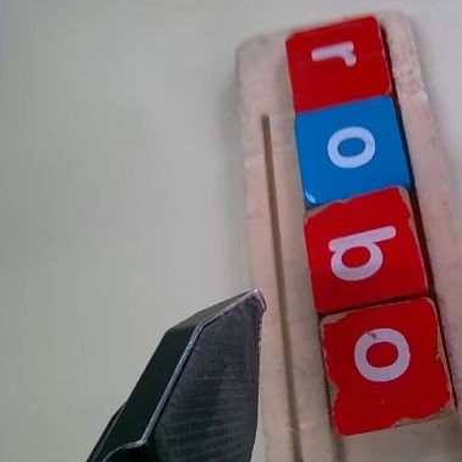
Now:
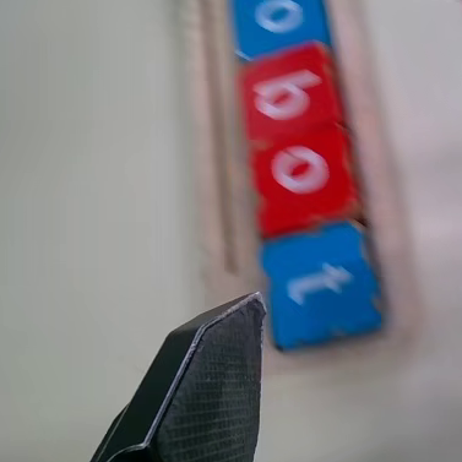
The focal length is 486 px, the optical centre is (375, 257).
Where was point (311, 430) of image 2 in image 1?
out of view
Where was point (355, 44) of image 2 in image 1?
[435, 182]
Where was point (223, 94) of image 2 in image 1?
[282, 235]
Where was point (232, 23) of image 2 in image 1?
[297, 153]
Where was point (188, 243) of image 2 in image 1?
hidden
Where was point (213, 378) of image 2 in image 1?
on the gripper
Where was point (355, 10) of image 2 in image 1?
[437, 139]
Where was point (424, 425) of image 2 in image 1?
out of view
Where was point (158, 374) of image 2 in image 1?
on the gripper
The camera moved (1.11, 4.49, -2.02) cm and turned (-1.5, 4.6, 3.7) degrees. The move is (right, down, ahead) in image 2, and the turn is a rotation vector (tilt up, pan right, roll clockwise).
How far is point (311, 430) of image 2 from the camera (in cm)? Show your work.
Match in image 1: out of view, so can't triangulate
Depth: about 12.8 cm
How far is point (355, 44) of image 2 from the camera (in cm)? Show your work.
Match in image 1: (435, 182)
Lens distortion: small
Without the rotation = (435, 182) rotated by (1.5, -4.6, -3.7) degrees = (391, 167)
Shift in y = 167 - 44 = 123 px
Pixels from centre = 167 - 257 = -90 px
Depth = (focal length * move down - pixels from centre * move ahead) / shift = (486 * 4.49 - (-90) * (-2.02)) / 123 = (2182.14 - 181.8) / 123 = 2000.34 / 123 = 16.3 cm
